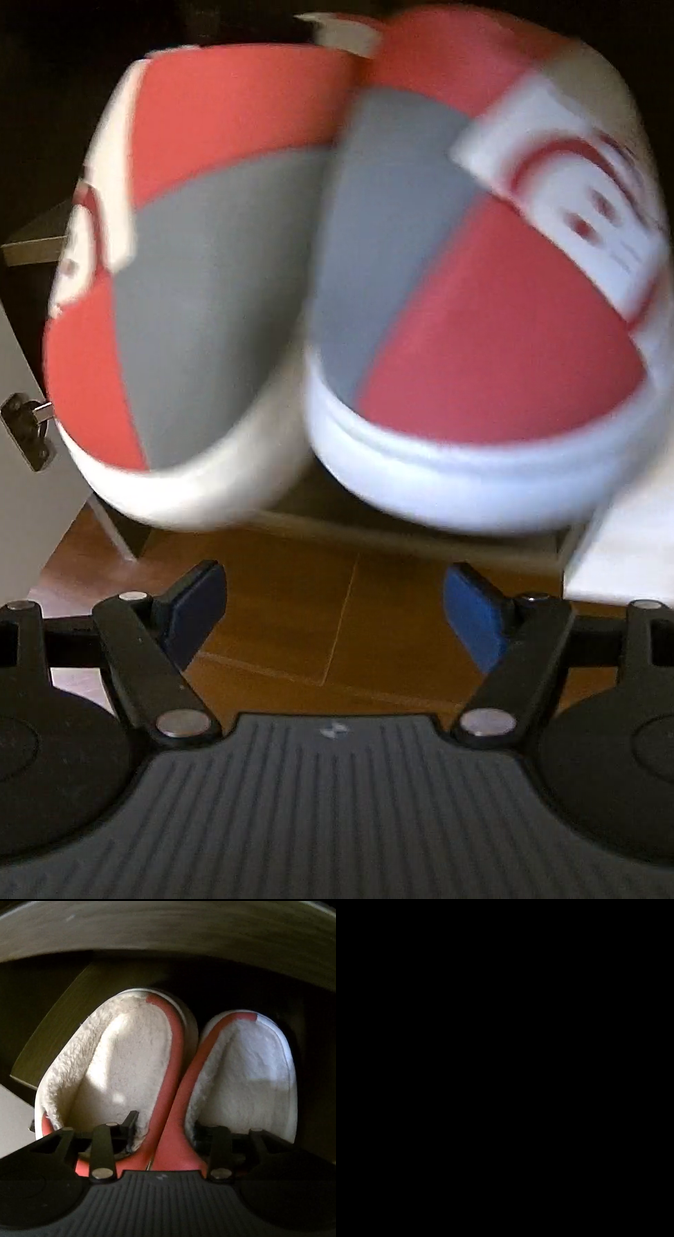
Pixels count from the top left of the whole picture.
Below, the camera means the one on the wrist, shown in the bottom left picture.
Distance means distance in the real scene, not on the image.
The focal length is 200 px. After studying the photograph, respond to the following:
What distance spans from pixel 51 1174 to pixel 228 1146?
66mm

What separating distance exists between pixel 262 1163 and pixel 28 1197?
7.7 centimetres

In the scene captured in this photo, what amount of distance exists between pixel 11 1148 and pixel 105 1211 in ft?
1.711

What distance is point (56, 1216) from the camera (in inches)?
1.42

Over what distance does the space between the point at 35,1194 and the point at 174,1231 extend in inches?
1.64

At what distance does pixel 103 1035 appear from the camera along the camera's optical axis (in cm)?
16.4

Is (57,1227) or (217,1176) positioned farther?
(217,1176)

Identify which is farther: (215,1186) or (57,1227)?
(215,1186)

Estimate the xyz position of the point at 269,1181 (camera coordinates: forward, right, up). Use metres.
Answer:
(0.052, 0.033, -0.036)

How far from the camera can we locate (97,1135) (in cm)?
8.4

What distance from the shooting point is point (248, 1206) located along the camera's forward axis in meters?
0.044

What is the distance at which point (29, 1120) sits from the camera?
41.8 centimetres

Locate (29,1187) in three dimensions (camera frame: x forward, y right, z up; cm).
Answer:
(4.4, -4.3, -3.7)

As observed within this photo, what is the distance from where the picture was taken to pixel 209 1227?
0.123 feet

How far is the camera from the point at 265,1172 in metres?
0.056

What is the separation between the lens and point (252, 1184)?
0.052 metres
